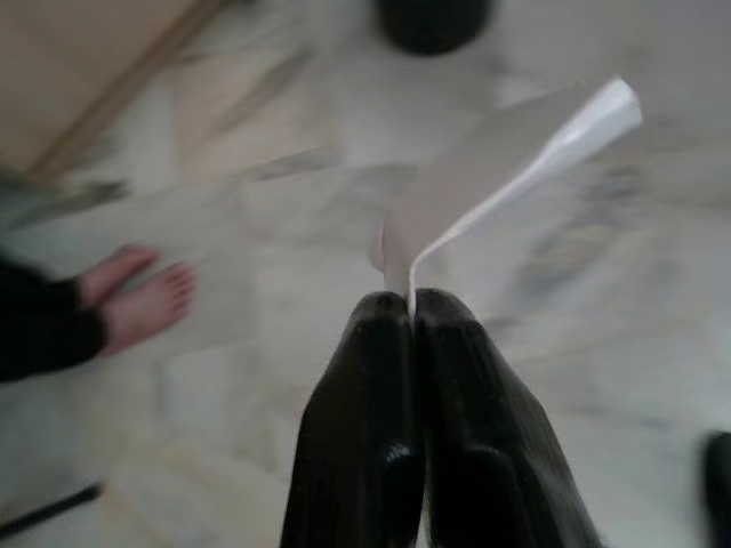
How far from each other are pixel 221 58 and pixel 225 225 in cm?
36.6

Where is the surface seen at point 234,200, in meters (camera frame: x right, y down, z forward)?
(-0.251, -0.135, 0.862)

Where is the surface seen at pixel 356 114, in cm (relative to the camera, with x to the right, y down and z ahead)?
(-2.3, -29.5, 86.2)

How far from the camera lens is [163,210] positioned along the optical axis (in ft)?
2.903

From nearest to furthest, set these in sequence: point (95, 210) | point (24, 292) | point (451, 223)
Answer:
point (451, 223), point (24, 292), point (95, 210)

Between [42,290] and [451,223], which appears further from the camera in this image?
[42,290]

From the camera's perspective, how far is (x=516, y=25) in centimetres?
86.9

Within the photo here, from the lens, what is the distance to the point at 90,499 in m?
0.807

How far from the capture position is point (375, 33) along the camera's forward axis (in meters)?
0.898

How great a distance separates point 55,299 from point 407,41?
0.768 metres

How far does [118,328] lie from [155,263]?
136 millimetres

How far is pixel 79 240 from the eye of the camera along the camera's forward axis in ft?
2.979

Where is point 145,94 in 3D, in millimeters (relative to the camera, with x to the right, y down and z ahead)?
(-467, -373, 959)

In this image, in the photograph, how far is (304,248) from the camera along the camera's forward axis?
0.822 m

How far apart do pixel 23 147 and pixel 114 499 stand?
2.134ft

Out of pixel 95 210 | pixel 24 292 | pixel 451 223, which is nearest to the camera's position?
pixel 451 223

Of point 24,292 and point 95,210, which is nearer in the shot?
point 24,292

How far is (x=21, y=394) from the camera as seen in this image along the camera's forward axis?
0.871m

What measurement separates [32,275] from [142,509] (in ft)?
1.449

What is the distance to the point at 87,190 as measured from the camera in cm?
93.1

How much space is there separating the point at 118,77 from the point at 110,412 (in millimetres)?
624

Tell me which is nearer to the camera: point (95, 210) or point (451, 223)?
point (451, 223)

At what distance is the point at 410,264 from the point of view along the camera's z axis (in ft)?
0.292
